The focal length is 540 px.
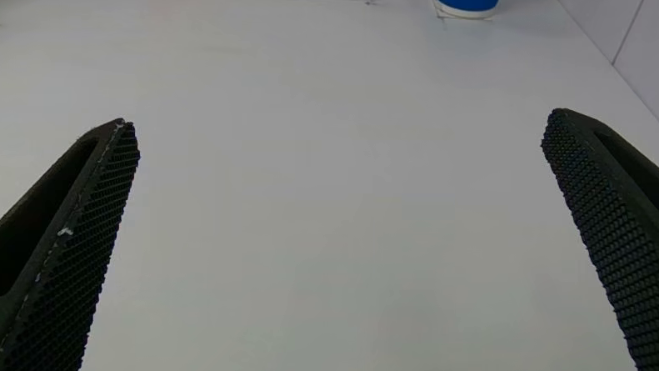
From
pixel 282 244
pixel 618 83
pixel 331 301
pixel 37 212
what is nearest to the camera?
pixel 37 212

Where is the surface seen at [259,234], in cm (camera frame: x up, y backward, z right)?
(-2.5, -28.3, -3.7)

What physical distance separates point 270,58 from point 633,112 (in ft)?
0.895

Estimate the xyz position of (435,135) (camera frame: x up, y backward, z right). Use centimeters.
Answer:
(3.3, -36.2, 6.9)

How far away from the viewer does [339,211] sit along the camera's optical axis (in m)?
0.301

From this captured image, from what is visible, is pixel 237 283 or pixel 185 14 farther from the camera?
pixel 185 14

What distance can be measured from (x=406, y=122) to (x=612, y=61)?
21.3 cm

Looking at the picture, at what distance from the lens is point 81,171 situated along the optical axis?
10.4cm

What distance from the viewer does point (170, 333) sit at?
9.28 inches

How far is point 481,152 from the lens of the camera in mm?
352

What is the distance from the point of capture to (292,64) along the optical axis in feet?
1.361

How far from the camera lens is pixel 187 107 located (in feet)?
1.186

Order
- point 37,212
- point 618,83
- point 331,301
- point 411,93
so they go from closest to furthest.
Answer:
1. point 37,212
2. point 331,301
3. point 411,93
4. point 618,83

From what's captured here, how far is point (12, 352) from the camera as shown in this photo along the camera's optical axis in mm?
68

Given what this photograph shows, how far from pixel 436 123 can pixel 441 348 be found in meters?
0.173

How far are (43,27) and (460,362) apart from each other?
40.3cm

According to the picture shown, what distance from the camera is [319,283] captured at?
264mm

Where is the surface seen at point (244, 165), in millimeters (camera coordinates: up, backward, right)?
(12, -323, -51)

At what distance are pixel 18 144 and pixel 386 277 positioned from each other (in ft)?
0.761

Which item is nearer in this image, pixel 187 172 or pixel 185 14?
pixel 187 172

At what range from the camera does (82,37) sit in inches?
16.53

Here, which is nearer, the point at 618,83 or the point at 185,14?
the point at 618,83

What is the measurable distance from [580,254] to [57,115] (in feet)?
1.057
